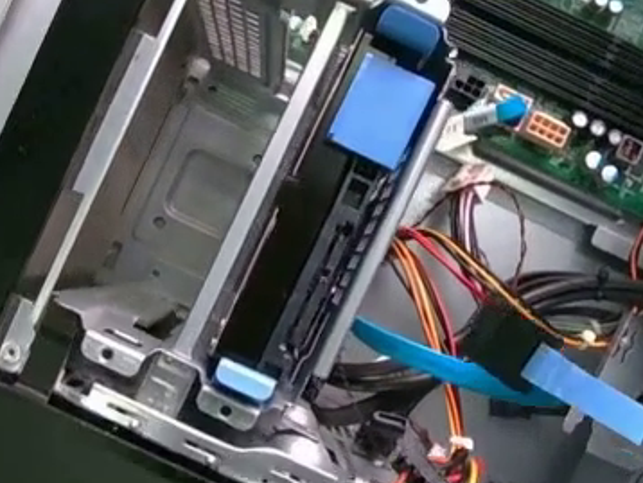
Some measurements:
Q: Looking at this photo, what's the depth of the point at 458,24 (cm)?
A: 33.9 cm.
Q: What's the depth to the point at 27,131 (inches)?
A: 6.9 in.
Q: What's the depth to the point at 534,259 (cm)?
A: 35.5 cm.
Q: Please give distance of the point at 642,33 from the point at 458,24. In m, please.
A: 0.088 m.
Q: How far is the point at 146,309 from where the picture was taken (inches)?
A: 10.2 in.
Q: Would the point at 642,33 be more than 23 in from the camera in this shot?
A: Nope.
